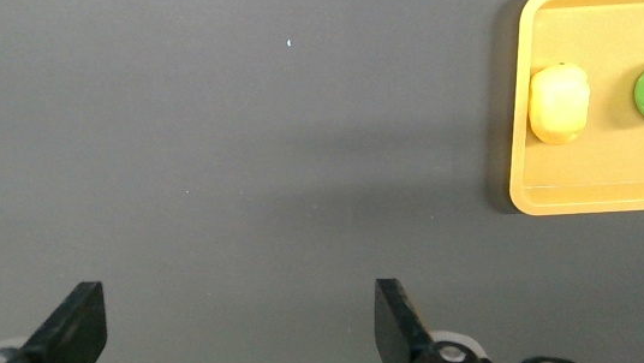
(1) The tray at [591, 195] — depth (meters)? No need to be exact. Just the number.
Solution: 0.56
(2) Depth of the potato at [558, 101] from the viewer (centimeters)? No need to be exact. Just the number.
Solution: 50
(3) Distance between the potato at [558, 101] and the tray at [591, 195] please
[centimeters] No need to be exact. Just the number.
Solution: 15
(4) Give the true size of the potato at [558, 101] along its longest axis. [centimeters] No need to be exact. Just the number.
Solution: 9
